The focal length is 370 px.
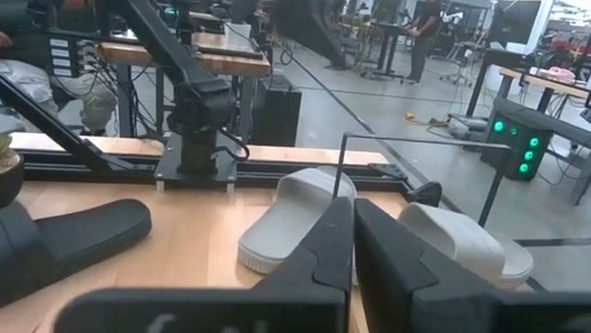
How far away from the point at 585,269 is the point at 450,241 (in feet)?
7.313

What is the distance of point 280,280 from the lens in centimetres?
6.2

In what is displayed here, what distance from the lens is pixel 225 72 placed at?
1760mm

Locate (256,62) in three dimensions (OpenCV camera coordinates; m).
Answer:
(-0.190, -0.514, 1.806)

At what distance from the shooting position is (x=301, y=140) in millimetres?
3150

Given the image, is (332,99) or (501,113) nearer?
(501,113)

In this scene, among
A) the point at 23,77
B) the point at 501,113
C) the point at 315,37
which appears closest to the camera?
the point at 315,37

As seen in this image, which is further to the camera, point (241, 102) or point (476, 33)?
point (476, 33)

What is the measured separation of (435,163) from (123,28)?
8.524 ft

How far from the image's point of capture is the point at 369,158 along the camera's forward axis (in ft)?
2.526

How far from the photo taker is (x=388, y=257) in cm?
7.2

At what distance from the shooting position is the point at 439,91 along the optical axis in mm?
4870

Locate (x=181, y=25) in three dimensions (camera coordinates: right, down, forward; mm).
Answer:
(-655, -811, 2111)

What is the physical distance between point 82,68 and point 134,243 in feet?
5.545

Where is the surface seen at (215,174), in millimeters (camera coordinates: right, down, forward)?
(-128, 13, 597)

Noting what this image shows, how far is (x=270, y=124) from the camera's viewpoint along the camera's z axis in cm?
253.6

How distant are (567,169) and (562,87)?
91.8 centimetres

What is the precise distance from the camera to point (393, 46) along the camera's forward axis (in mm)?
4975

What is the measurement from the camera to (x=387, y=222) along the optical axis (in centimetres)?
8.8

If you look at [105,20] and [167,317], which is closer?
[167,317]

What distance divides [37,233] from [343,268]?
0.391 meters

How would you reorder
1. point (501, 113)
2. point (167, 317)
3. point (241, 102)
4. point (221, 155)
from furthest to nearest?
point (501, 113) > point (241, 102) > point (221, 155) > point (167, 317)

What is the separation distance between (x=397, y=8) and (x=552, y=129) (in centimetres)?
272.2
